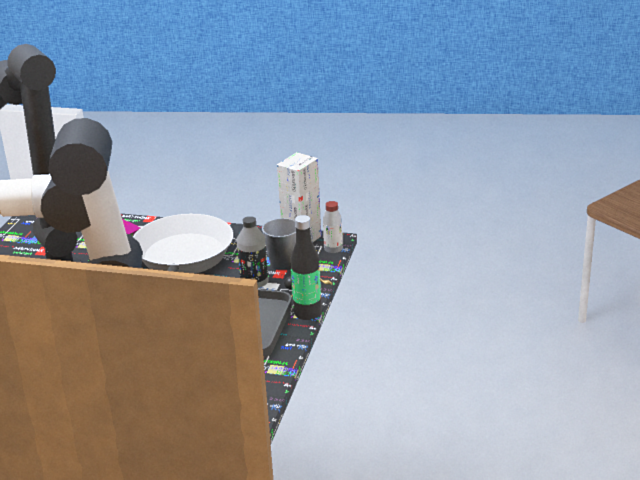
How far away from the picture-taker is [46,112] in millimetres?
2277

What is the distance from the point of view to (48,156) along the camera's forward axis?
2.318 m

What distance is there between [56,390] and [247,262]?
1.836 ft

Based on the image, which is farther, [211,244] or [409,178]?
[409,178]

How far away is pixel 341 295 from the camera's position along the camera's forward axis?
4086mm

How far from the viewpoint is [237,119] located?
557.2cm

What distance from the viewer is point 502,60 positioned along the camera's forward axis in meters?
5.348

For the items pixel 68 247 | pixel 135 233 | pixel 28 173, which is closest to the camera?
pixel 68 247

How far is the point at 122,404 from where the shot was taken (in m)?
1.978

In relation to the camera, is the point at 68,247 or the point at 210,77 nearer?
the point at 68,247

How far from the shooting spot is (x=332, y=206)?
249.6 centimetres

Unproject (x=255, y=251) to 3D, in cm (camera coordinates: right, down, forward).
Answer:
(-14.2, 2.5, 237.9)

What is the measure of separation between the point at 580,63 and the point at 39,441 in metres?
3.915

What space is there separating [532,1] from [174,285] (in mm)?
3803

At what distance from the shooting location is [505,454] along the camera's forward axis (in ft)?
10.759

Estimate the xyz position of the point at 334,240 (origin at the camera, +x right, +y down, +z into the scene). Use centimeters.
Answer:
(3.4, 0.1, 253.1)

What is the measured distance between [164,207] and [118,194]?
26.8 centimetres
